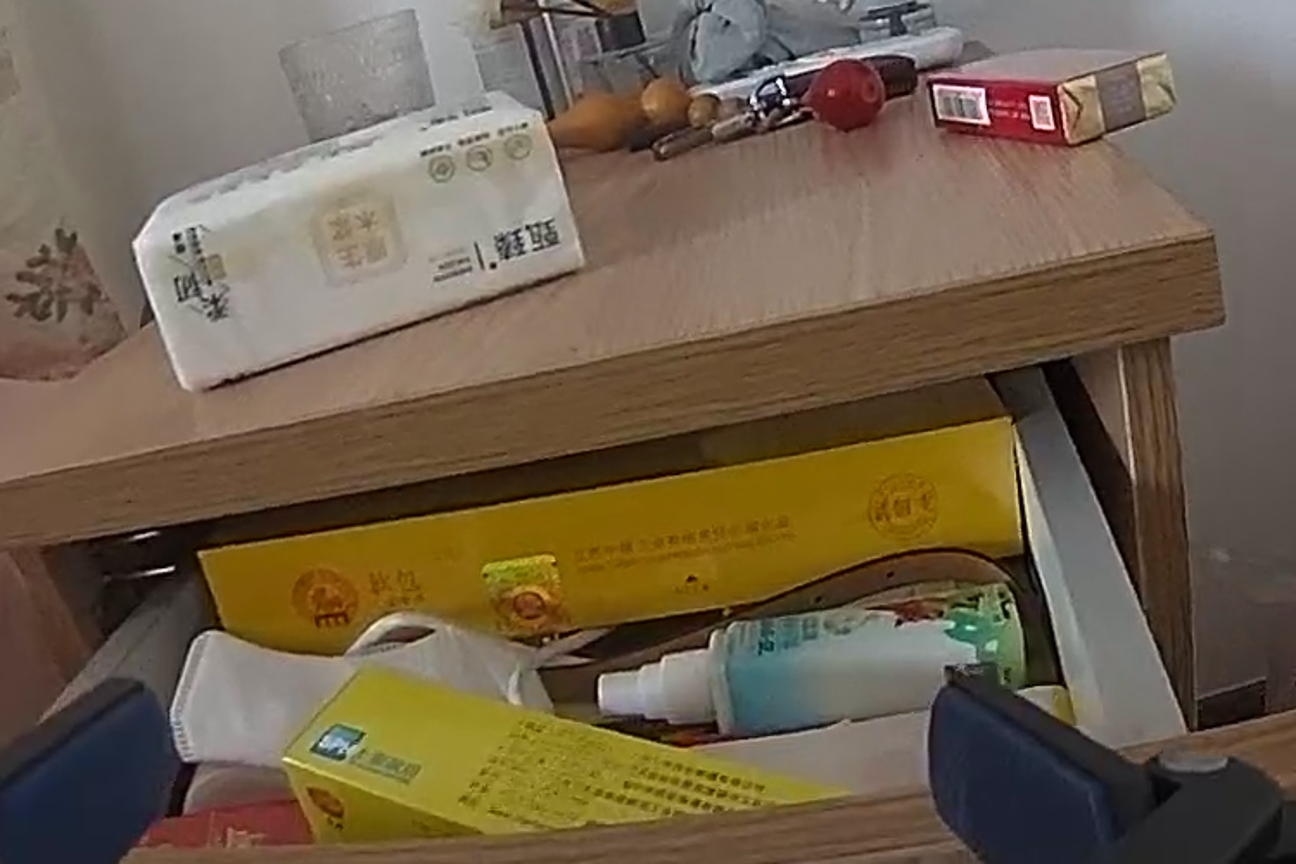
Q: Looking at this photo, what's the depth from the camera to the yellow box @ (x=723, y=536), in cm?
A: Estimated at 40.9 cm.
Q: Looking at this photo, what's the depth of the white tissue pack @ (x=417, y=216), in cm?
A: Estimated at 39.7 cm.
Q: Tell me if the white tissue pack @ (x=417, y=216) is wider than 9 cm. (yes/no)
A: no
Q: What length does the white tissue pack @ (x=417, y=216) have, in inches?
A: My estimate is 5.3 in.
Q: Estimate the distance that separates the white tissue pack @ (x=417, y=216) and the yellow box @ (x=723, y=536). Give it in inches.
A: approx 5.5 in
